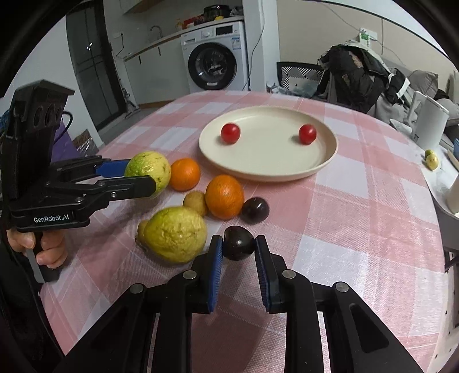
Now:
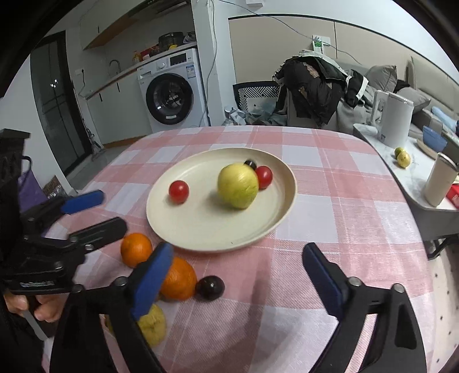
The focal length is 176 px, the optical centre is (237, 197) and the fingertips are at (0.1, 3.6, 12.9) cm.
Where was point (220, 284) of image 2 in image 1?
[266, 206]
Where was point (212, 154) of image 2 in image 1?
[262, 110]
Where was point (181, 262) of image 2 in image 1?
[233, 180]
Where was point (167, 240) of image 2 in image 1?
[220, 164]
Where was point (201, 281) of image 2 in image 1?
[249, 200]
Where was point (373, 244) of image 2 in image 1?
[397, 210]
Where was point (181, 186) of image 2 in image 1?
[234, 127]
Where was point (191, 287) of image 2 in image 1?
[240, 203]
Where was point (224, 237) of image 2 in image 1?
[273, 169]
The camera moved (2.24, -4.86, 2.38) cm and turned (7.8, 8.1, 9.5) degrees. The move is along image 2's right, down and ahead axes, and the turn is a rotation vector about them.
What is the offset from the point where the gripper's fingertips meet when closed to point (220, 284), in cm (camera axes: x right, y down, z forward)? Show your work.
Same point in image 1: (266, 206)
Lens distortion: too large to triangulate
Depth by eye: about 13.9 cm
Right of the camera: about -1.5 cm
Down from the camera: about 7.5 cm
From the fingertips = (right, down, depth) - fingertips = (-1.5, 7.5, 13.9) - (0.1, 3.6, 12.9) = (-1.6, 3.9, 1.0) cm
Would closing now pinch that exact spot? no
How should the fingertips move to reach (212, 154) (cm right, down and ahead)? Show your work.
Same point in image 1: (262, 110)
Lens distortion: too large to triangulate
Depth by eye: about 30.3 cm
Right of the camera: about -4.4 cm
Down from the camera: about -7.7 cm
From the fingertips = (right, down, depth) - fingertips = (-4.4, -7.7, 30.3) - (0.1, 3.6, 12.9) = (-4.5, -11.3, 17.4) cm
Would closing now pinch that exact spot? no
